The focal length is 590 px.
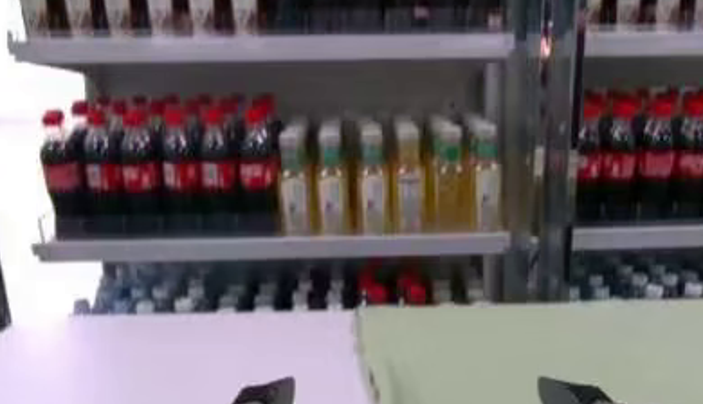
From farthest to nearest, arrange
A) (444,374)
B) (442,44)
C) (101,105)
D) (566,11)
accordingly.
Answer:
(101,105), (442,44), (566,11), (444,374)

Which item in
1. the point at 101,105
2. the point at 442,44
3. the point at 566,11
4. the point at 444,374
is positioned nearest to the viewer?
the point at 444,374

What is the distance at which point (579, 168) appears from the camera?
1.09m

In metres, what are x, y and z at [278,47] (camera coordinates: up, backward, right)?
(0.266, -1.061, -0.125)

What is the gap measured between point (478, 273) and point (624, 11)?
61.4cm

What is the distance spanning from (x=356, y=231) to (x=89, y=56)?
566 mm

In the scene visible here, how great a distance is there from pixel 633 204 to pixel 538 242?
0.869 feet

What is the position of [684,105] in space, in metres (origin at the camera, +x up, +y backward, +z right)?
(0.190, -1.138, 0.657)

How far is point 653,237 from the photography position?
110.5 centimetres

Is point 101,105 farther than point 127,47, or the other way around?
point 101,105

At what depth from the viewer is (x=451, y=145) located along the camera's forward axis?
1115 millimetres

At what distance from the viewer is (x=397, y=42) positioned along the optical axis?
105.1 cm

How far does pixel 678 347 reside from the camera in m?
0.51

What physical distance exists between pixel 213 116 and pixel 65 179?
0.29 metres

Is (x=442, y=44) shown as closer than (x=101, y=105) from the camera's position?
Yes

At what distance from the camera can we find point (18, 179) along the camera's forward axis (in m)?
1.75

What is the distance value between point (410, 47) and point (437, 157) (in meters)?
0.21

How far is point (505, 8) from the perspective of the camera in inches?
43.04

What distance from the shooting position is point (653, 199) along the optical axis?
1.13 meters

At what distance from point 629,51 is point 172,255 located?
92.5 cm

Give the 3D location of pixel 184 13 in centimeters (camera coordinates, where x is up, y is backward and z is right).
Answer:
(33.5, -110.2, -29.6)

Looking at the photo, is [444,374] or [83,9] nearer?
[444,374]

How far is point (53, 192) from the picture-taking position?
3.710ft
